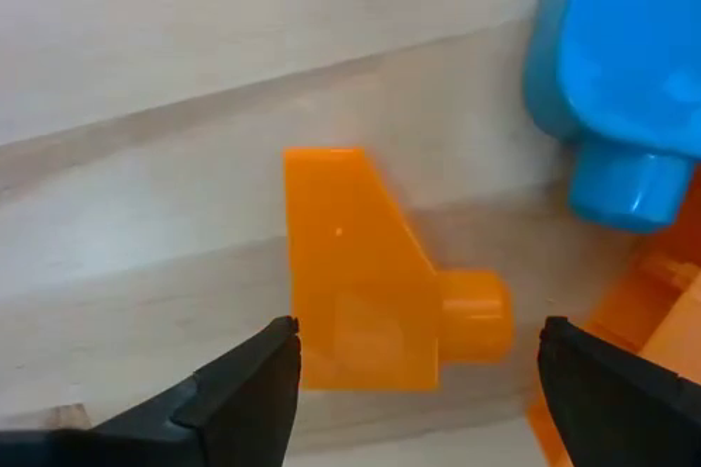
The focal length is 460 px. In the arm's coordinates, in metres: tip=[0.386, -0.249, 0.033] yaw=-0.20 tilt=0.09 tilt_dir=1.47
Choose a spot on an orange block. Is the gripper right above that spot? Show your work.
Orange block: pixel (363, 304)
Where the gripper would land: (420, 327)
Error right in the picture ≈ -0.015 m
Error up in the picture ≈ 0.006 m
Picture right, in the arm's axes = (cos(yaw), sin(yaw)) = (cos(-0.20), sin(-0.20)) = (0.980, -0.199)
Picture up, in the arm's axes = (-sin(yaw), cos(yaw)) = (0.199, 0.980)
Move = error right × picture right + error up × picture up = -0.015 × (0.980, -0.199) + 0.006 × (0.199, 0.980) = (-0.014, 0.009) m
New position = tip + move = (0.386, -0.249) + (-0.014, 0.009) = (0.372, -0.240) m
Distance to move = √((-0.014)² + 0.009²) = 0.017 m
Lined up (within 0.02 m)? 0.017 < 0.02, so yes
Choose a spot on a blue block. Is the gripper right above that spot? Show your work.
Blue block: pixel (670, 97)
Where the gripper would land: (420, 327)
Error right in the picture ≈ 0.053 m
Error up in the picture ≈ 0.055 m
Picture right, in the arm's axes = (cos(yaw), sin(yaw)) = (cos(-0.20), sin(-0.20)) = (0.980, -0.199)
Picture up, in the arm's axes = (-sin(yaw), cos(yaw)) = (0.199, 0.980)
Move = error right × picture right + error up × picture up = 0.053 × (0.980, -0.199) + 0.055 × (0.199, 0.980) = (0.063, 0.043) m
New position = tip + move = (0.386, -0.249) + (0.063, 0.043) = (0.449, -0.206) m
Distance to move = √(0.063² + 0.043²) = 0.076 m
Lined up (within 0.02 m)? 0.076 ≥ 0.02, so no
